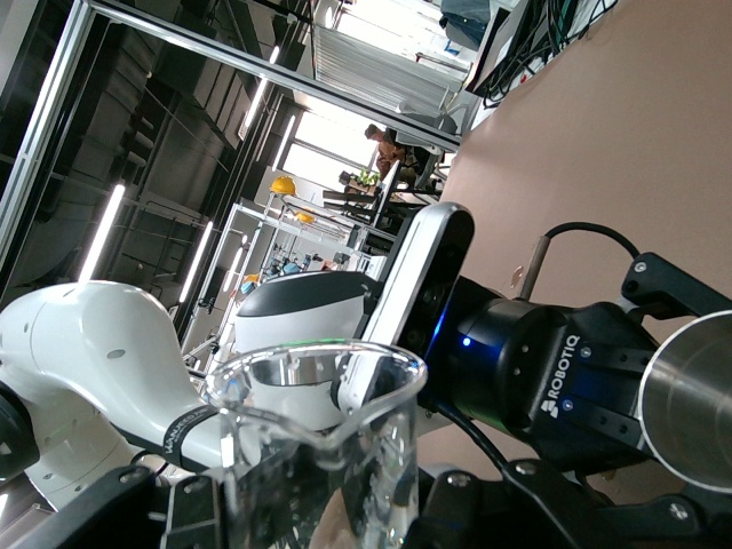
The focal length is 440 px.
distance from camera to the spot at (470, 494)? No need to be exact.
That's 10 centimetres.

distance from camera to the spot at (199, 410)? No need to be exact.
That's 36 centimetres.

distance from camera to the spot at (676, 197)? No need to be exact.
That's 37 centimetres.

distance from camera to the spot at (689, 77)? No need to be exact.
That's 41 centimetres.

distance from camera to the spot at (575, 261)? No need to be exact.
That's 49 centimetres.

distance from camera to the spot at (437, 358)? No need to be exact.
That's 20 centimetres.

